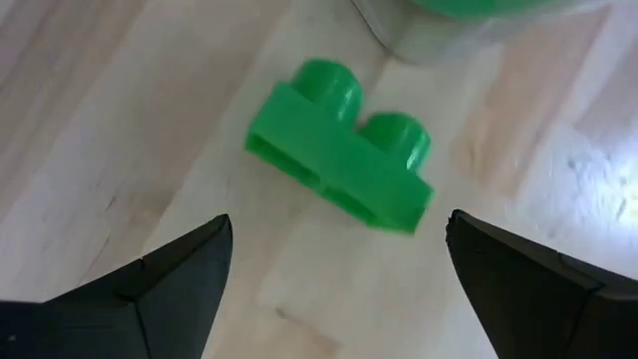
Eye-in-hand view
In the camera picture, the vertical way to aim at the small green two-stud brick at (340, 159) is up.
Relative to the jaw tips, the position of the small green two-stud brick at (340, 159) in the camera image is higher.
